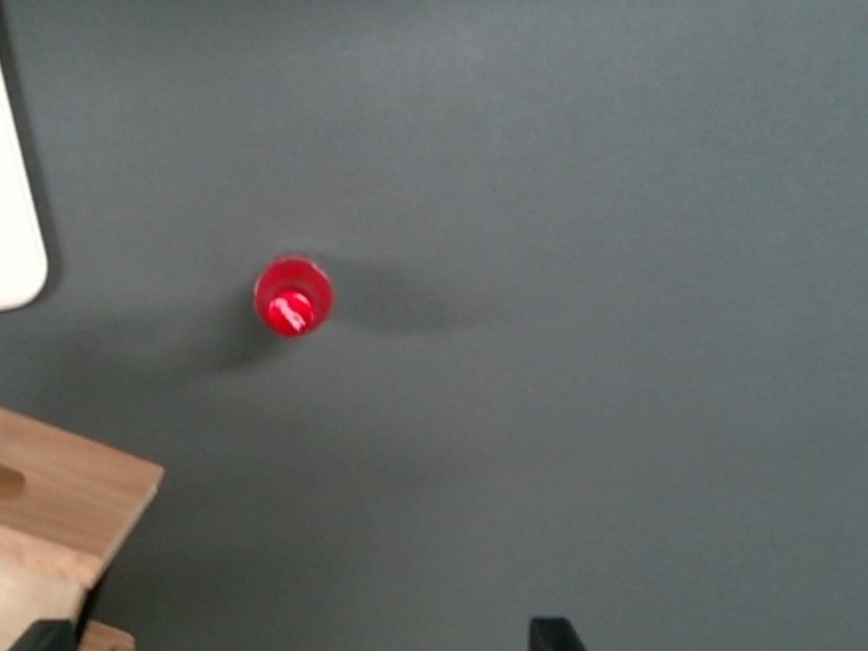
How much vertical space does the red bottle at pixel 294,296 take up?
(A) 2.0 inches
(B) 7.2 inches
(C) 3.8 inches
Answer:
(B) 7.2 inches
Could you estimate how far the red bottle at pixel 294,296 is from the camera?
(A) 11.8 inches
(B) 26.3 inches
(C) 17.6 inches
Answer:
(C) 17.6 inches
